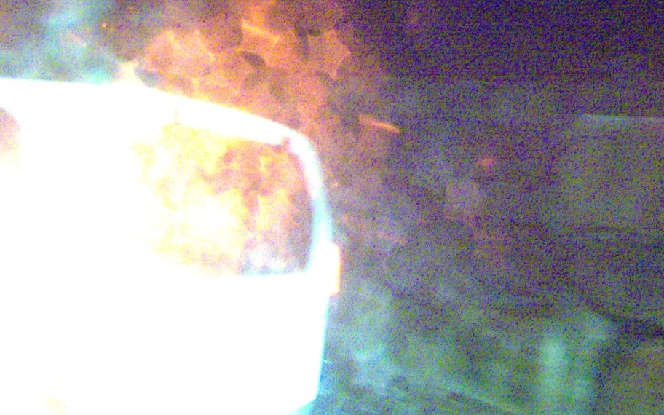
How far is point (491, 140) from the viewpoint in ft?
18.7

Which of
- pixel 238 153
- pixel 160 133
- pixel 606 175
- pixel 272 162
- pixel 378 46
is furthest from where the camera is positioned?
pixel 378 46

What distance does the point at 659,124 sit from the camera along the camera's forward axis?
16.7ft

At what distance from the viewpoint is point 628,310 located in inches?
193

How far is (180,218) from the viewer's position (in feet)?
8.49

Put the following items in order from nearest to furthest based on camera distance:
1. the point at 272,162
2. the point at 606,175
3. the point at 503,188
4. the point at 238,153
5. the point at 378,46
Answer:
1. the point at 238,153
2. the point at 272,162
3. the point at 606,175
4. the point at 503,188
5. the point at 378,46

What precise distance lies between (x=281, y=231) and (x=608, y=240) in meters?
3.03

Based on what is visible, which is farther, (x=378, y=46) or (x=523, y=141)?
(x=378, y=46)

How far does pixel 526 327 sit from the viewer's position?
5210mm

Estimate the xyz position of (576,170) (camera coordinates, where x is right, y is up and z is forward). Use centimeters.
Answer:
(184, 27, 534)

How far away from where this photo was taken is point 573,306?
5.17m

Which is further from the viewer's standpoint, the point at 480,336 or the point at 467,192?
the point at 467,192

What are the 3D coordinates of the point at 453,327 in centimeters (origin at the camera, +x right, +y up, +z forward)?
(94, -89, 554)

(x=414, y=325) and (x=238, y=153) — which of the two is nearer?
(x=238, y=153)

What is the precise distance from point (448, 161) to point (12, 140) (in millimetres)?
3788

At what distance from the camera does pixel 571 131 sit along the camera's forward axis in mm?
5387

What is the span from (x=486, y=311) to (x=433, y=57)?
5259 mm

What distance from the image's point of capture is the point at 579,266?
5.17 metres

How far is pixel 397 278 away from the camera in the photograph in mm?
5883

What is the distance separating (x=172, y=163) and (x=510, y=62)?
7.61 metres

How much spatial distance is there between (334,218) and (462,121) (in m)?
2.66

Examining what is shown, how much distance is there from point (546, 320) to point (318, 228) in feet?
7.98

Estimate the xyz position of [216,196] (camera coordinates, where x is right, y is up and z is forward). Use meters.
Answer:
(-0.45, 0.04, 2.84)
